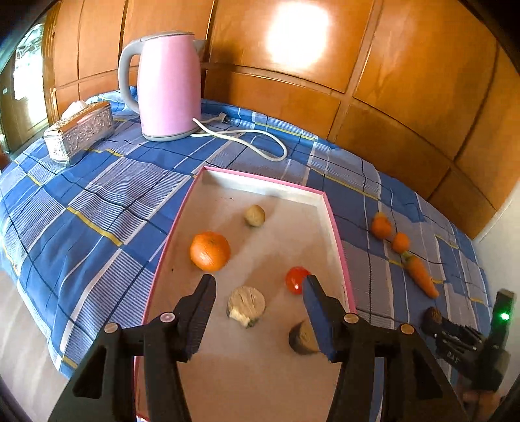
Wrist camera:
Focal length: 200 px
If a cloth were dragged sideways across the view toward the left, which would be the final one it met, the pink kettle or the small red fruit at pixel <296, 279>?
the pink kettle
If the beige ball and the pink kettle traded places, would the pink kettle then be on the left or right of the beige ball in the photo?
right
